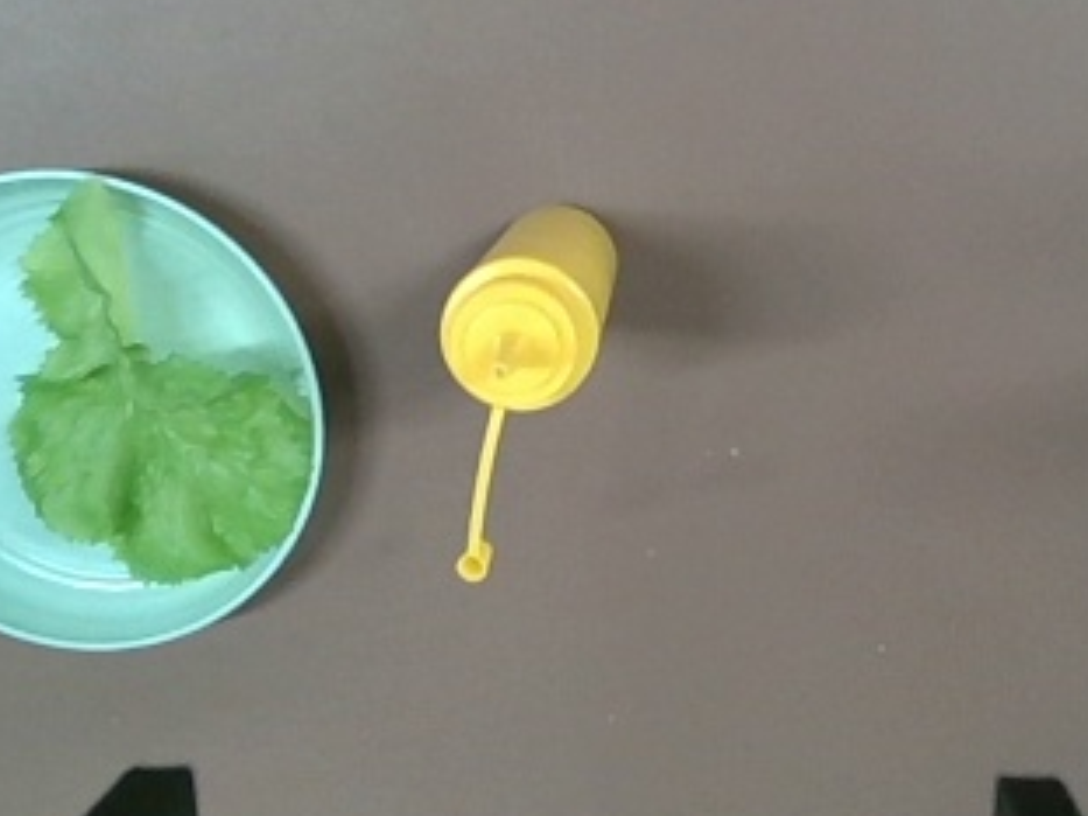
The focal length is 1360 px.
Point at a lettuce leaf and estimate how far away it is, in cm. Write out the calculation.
Position in the image: (173, 464)
Endpoints: (36, 310), (256, 555)
Span in the image = sqrt((256 - 36)^2 + (555 - 310)^2) = 329 px
True span: about 13.1 cm
Depth = focal length * true span / span in the image = 1360 * 13.1 / 329 = 54.2 cm
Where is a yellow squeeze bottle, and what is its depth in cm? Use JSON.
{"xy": [523, 323], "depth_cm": 40.1}
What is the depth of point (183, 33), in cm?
52.9
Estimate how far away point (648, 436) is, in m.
0.563
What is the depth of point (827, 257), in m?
0.547
